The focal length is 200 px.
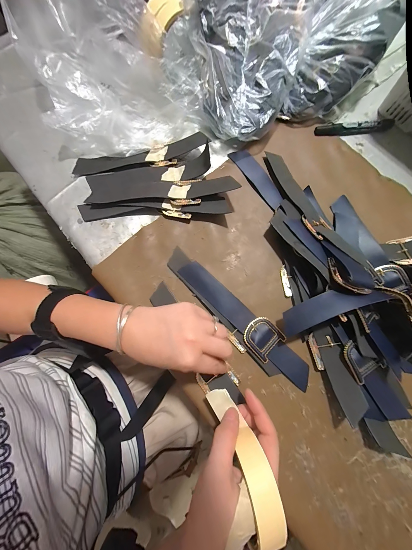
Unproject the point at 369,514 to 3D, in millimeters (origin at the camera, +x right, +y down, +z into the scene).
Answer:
(195, 284, 236)

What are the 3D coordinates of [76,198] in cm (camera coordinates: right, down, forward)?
(-21.4, -12.7, 32.9)

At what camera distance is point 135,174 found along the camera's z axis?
32.9 cm

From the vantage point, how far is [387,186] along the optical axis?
1.063 ft

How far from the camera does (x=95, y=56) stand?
1.076ft

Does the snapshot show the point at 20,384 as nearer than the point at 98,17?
Yes

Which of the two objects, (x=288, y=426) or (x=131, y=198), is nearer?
(x=288, y=426)

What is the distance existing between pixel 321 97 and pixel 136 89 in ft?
1.046

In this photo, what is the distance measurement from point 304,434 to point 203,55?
54.4cm

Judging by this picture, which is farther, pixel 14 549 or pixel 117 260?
pixel 117 260

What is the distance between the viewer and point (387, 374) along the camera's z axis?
256 millimetres

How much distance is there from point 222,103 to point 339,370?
1.352 feet

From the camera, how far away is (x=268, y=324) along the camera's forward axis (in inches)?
10.90

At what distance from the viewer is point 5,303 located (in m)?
0.245

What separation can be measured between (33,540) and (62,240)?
0.680 metres

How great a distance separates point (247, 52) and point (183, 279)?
347 millimetres

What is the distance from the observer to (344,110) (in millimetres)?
359

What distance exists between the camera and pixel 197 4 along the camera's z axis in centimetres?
27.1

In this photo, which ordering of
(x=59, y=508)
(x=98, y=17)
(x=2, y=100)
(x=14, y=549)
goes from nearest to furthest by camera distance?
(x=14, y=549), (x=59, y=508), (x=98, y=17), (x=2, y=100)

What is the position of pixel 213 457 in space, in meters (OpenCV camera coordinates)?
(0.007, 0.173, 0.188)

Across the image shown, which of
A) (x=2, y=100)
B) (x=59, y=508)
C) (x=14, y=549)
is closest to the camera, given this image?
(x=14, y=549)

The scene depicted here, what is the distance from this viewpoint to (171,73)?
0.310m

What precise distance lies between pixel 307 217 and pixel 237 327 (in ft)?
0.632
